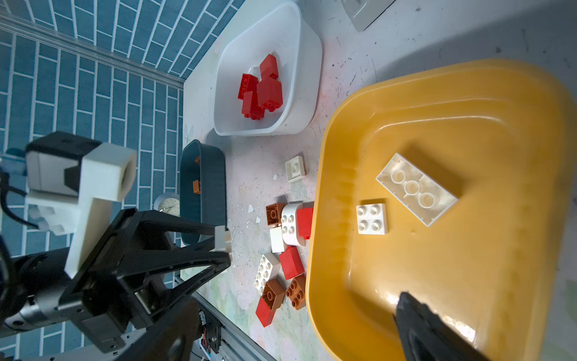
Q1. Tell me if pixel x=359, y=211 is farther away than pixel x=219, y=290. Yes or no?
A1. no

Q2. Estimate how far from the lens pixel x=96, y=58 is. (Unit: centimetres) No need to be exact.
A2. 67

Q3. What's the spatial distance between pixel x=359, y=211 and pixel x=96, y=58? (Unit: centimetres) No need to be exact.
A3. 95

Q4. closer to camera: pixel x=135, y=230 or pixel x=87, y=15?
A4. pixel x=135, y=230

